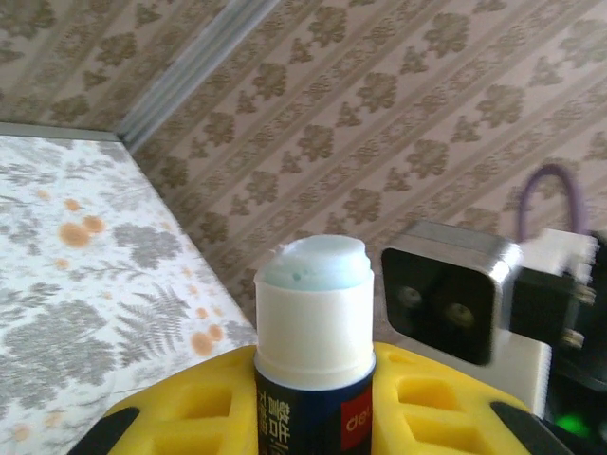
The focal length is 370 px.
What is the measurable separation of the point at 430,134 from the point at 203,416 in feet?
2.026

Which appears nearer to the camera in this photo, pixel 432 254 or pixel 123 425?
pixel 123 425

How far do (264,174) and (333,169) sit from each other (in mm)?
134

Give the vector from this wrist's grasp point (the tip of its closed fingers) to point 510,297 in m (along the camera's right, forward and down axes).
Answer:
(0.063, 0.022, -0.013)

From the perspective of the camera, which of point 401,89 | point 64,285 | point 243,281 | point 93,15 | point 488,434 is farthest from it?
point 243,281

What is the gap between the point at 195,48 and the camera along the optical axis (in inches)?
26.22

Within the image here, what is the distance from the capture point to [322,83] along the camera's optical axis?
0.646 metres

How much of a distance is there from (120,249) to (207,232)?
0.223m

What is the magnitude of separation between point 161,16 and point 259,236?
40.1 centimetres

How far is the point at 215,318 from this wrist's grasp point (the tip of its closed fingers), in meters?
0.567

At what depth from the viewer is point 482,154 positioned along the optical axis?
0.597m

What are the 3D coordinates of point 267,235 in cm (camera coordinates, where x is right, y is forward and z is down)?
(-7.6, 72.2, 1.4)

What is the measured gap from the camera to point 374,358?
7.7 centimetres

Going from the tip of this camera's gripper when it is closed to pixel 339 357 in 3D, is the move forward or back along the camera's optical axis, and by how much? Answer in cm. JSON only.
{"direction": "back", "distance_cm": 2.8}

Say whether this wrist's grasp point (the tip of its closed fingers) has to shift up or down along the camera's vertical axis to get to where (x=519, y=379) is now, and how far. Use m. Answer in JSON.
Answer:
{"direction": "down", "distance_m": 0.020}

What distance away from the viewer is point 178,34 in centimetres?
62.0

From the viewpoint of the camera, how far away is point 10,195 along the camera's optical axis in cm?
45.8

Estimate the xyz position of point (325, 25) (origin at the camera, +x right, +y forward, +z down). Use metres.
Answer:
(0.032, 0.627, -0.347)

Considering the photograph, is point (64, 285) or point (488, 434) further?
point (64, 285)

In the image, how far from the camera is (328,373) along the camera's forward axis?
0.065 metres

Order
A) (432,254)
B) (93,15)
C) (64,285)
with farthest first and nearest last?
(93,15), (64,285), (432,254)

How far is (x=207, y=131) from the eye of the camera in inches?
28.41

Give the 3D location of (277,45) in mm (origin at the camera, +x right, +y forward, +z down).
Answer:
(-52, 654, -326)

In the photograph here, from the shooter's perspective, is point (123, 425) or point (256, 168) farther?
point (256, 168)

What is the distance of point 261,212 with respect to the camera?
0.718m

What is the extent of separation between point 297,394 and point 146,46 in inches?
26.55

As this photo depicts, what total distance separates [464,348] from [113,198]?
606 millimetres
